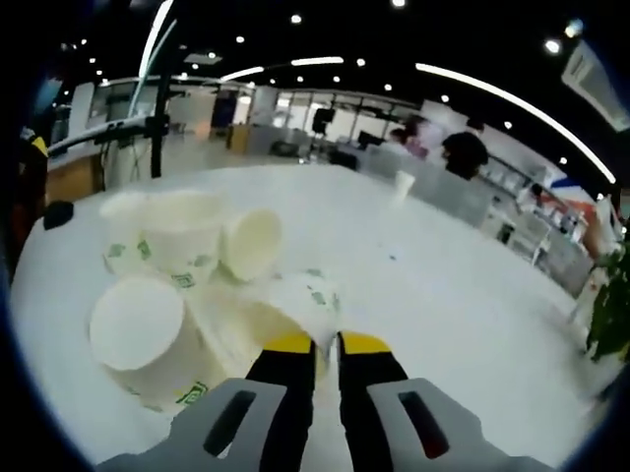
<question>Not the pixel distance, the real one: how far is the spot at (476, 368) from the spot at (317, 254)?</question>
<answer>259 mm</answer>
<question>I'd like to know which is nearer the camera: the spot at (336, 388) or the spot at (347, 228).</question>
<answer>the spot at (336, 388)</answer>
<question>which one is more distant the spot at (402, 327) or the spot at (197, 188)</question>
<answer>the spot at (197, 188)</answer>
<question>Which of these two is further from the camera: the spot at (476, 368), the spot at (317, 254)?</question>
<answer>the spot at (317, 254)</answer>
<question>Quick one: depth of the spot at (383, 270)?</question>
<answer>287 mm</answer>
